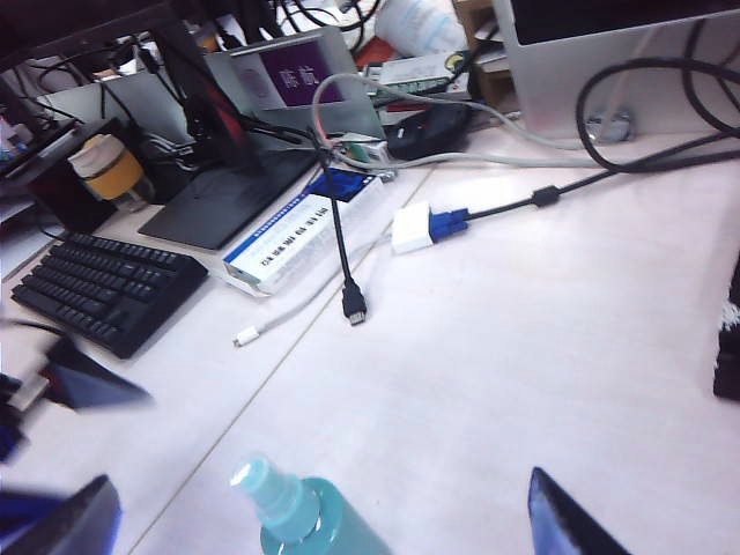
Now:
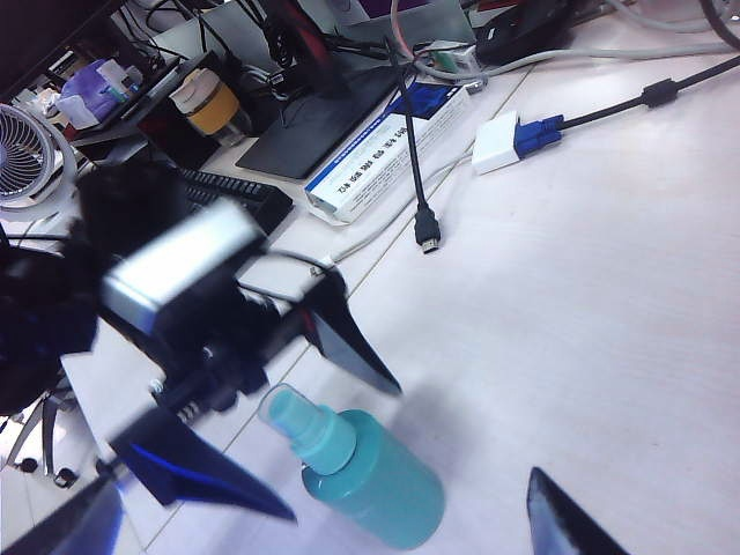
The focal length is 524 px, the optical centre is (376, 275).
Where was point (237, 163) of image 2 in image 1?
[139, 230]
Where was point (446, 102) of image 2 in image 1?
[363, 188]
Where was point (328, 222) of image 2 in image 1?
[251, 293]
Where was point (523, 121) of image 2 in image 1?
[434, 211]
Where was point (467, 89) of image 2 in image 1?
[381, 178]
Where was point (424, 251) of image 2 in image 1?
[352, 323]
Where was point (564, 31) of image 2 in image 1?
[463, 137]
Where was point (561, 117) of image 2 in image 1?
[466, 210]
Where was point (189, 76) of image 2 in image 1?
[90, 141]
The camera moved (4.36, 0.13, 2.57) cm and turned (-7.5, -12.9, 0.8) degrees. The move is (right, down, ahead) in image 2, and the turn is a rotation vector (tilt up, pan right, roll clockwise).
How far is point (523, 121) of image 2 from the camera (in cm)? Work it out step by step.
Match in image 1: (434, 211)
Lens distortion: small
With the camera's turn undone = (434, 211) rotated by (7.5, 12.9, -0.8) degrees = (561, 132)
Parallax in x = 561 - 523 = 38 px
Pixels from centre = 561 - 376 = 185 px
Depth = (focal length * move right - pixels from centre * move ahead) / parallax = (524 * 4.36 - 185 * 2.57) / 38 = (2284.64 - 475.45) / 38 = 1809.19 / 38 = 47.6 cm
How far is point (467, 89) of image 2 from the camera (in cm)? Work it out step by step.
Match in image 1: (381, 178)
Lens distortion: small
With the camera's turn undone = (381, 178) rotated by (7.5, 12.9, -0.8) degrees = (502, 100)
Parallax in x = 502 - 467 = 35 px
Pixels from centre = 502 - 376 = 126 px
Depth = (focal length * move right - pixels from centre * move ahead) / parallax = (524 * 4.36 - 126 * 2.57) / 35 = (2284.64 - 323.82) / 35 = 1960.82 / 35 = 56.0 cm
